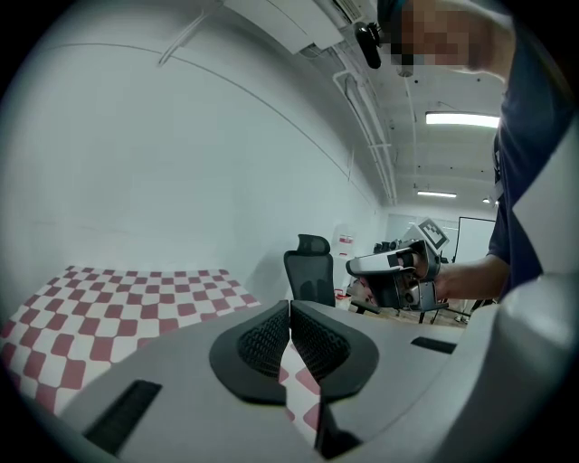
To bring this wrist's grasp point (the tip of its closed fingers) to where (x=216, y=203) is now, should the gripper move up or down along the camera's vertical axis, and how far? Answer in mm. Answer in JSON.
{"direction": "up", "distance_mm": 231}

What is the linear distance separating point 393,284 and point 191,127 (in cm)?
112.2

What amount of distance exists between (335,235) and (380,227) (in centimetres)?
356.0

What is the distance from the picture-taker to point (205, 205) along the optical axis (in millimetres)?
755

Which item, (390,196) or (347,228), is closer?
(347,228)

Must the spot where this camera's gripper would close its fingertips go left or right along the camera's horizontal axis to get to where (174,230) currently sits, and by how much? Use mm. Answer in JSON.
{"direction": "left", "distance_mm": 657}

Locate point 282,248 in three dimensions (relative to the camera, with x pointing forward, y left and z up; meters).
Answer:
(1.261, 0.059, -0.155)

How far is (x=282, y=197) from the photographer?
46.56 inches

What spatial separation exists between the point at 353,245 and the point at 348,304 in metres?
0.863

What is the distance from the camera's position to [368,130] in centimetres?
154.9

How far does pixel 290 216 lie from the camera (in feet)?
4.216

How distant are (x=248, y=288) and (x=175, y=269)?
1.872ft

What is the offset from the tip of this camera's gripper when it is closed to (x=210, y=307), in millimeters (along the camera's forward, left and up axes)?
(347, 320, -251)

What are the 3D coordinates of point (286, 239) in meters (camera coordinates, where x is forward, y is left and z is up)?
(1.278, 0.025, -0.071)

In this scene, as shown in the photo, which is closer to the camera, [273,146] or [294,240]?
[273,146]

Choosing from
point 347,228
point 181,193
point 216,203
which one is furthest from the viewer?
point 347,228

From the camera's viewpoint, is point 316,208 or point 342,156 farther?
point 342,156

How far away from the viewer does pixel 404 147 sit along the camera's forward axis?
8.166 ft

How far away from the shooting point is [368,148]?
9.217ft

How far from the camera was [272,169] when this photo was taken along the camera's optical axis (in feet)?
3.507

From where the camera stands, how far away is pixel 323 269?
112.1 centimetres

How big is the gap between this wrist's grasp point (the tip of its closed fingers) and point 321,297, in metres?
1.052

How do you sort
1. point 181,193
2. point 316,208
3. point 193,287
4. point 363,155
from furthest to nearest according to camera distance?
1. point 363,155
2. point 316,208
3. point 181,193
4. point 193,287

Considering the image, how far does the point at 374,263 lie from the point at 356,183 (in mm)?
2678

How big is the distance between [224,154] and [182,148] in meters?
0.269

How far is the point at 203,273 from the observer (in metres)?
0.738

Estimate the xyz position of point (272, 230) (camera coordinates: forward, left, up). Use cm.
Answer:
(115.1, 13.8, 1.3)
